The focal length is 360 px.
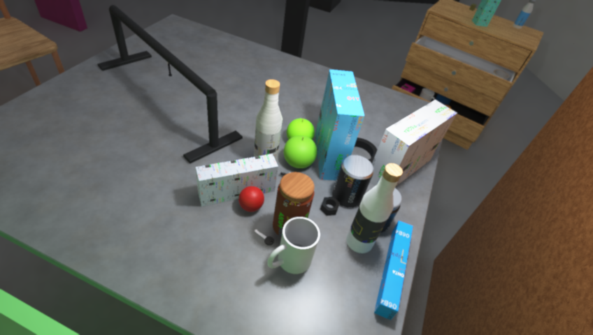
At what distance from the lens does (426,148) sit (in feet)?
2.898

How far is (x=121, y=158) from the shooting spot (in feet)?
2.805

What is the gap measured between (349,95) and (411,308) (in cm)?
113.6

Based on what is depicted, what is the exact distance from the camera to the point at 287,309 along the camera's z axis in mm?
657

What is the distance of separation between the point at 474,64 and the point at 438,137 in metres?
1.692

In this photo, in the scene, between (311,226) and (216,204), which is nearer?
(311,226)

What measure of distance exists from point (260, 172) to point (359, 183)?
0.709 ft

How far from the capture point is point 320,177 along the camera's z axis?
88.7cm

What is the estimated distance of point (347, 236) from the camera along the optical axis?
0.769 meters

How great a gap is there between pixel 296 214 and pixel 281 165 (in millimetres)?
243

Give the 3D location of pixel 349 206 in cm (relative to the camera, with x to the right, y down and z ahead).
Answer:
(12.3, 9.1, 83.2)

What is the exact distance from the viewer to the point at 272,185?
2.719 ft

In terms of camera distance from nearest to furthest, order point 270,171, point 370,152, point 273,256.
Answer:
point 273,256
point 270,171
point 370,152

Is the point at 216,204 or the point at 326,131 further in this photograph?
the point at 326,131

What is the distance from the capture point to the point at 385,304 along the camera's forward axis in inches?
25.34

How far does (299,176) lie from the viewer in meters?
0.695

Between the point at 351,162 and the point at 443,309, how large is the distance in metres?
0.882

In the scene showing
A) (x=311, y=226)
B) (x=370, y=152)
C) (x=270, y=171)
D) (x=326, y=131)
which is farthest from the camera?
(x=370, y=152)

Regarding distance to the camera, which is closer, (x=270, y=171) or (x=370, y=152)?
(x=270, y=171)

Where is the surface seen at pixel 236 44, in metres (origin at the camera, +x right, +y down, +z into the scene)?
(-0.219, -0.452, 1.303)

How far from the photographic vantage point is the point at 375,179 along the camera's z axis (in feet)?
2.917

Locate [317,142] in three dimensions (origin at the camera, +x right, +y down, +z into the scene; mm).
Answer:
(57, -69, 957)

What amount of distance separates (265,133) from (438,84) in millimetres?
1755
